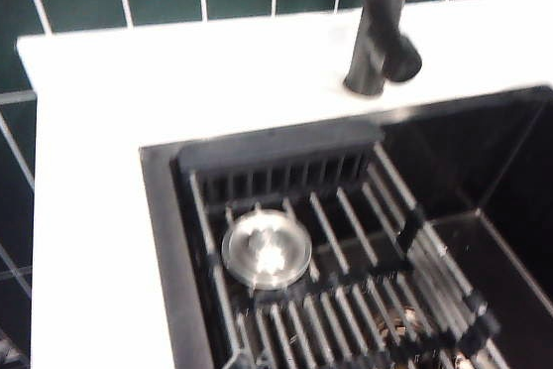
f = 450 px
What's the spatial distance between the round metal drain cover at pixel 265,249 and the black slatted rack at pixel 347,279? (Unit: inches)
3.3 in
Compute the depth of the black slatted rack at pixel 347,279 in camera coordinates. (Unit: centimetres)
43.1 cm
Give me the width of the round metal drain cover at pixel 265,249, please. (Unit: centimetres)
8.6 cm
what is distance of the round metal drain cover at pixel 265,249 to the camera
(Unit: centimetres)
42.9 cm
